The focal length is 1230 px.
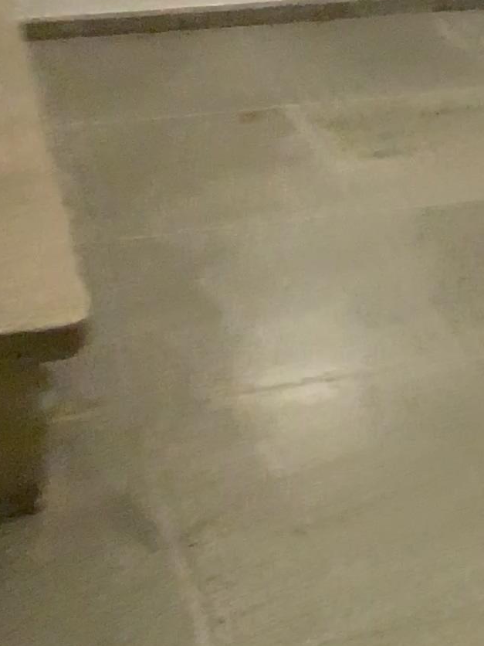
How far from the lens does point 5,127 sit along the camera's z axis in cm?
238

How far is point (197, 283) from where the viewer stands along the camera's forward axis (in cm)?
281

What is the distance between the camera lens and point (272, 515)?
6.95ft

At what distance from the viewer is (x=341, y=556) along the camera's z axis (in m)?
2.03

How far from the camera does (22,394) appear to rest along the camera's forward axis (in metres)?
2.00

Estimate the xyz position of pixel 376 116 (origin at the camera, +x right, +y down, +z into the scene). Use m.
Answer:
(0.39, -0.59, 3.61)

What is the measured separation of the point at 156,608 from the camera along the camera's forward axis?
6.34ft

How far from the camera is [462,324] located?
2643 mm

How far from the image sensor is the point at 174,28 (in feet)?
13.7

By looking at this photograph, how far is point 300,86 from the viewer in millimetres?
3793
